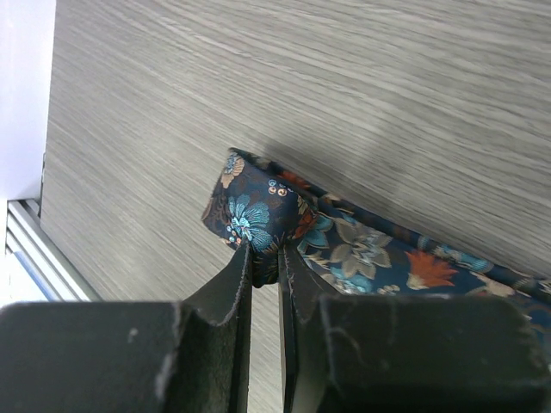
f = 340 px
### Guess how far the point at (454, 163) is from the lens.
Around 146 mm.

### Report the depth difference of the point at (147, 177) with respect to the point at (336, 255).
Around 100 mm.

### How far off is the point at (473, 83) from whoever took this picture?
Around 137 mm.

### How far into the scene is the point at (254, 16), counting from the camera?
Around 191 mm.

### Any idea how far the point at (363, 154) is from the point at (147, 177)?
Around 177 mm.

